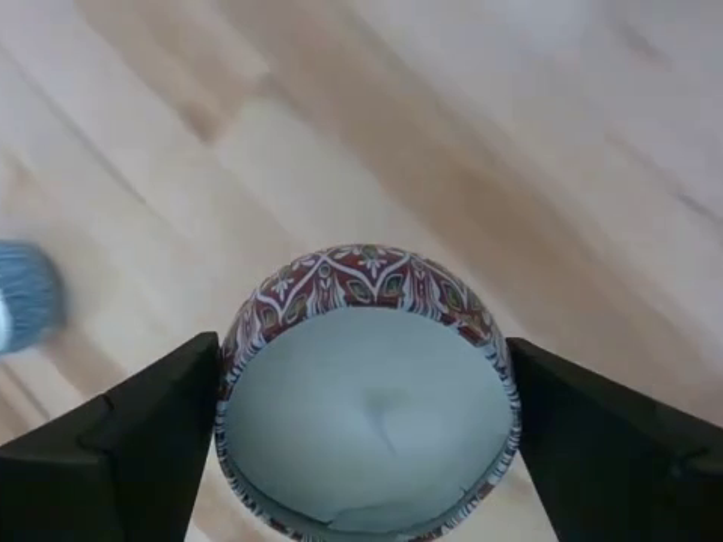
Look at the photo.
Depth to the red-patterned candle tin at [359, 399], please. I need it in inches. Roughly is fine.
4 in
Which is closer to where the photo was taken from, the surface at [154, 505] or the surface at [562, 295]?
the surface at [154, 505]
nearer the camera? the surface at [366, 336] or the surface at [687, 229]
the surface at [366, 336]
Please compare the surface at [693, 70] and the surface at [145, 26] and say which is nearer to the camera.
the surface at [693, 70]
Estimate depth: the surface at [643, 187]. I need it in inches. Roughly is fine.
6 in
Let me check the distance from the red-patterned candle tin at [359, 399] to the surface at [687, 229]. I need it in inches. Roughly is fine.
5 in
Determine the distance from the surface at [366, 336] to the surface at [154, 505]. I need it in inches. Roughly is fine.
2 in
